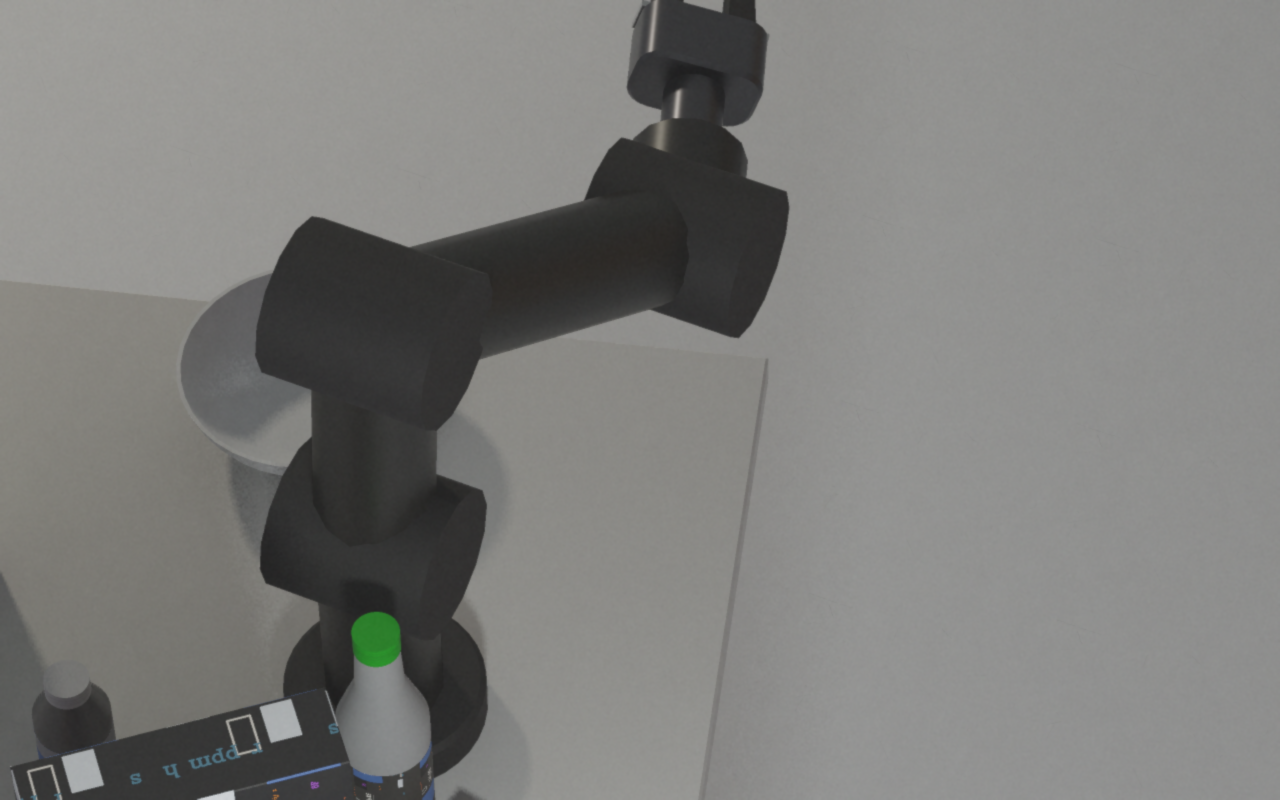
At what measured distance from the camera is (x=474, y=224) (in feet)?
15.119

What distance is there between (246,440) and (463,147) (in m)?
1.084

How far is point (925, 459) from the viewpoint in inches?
175.08

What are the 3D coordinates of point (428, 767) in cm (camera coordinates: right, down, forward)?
(-13.5, 23.5, 334.3)

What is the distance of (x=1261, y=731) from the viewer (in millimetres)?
4275

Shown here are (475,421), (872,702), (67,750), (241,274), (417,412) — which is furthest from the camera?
(241,274)

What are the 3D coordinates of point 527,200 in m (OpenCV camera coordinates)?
(-0.099, -0.176, 4.625)

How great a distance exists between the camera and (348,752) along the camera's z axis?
10.861 ft

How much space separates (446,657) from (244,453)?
0.233 metres

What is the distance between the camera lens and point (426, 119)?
4683mm

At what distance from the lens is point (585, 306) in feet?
10.789

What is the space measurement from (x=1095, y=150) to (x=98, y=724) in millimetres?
1551

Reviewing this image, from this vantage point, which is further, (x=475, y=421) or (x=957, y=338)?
(x=957, y=338)

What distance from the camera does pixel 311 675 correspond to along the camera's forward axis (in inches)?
136.27

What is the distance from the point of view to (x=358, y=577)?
3288 mm

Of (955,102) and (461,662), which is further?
(955,102)

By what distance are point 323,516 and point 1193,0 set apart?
5.568ft

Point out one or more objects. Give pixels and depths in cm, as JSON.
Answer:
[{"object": "bottle", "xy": [385, 718], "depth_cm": 328.3}]
